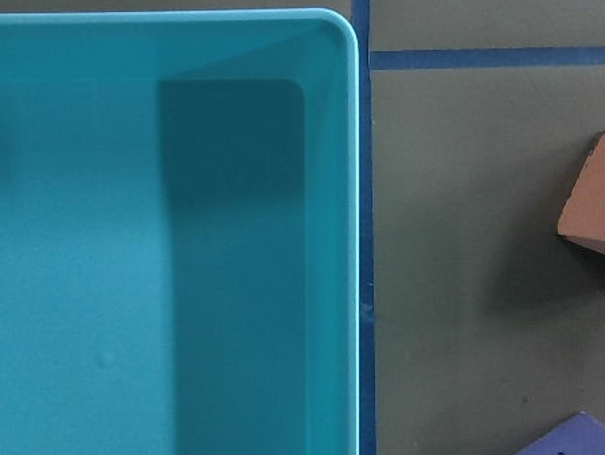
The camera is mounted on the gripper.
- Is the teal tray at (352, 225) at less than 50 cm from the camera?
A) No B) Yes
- B) Yes
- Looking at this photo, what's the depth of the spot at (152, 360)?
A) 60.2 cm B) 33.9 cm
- B) 33.9 cm
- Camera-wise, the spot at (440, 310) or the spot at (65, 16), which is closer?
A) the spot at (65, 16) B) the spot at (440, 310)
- A) the spot at (65, 16)
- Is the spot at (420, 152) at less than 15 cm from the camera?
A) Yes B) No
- B) No
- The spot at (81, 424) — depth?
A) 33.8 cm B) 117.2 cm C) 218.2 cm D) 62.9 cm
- A) 33.8 cm
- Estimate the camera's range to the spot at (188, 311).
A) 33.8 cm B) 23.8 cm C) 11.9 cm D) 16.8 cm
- A) 33.8 cm
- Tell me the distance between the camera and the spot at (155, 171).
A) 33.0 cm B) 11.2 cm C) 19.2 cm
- A) 33.0 cm
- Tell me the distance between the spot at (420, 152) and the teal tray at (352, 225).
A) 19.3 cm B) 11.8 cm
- B) 11.8 cm
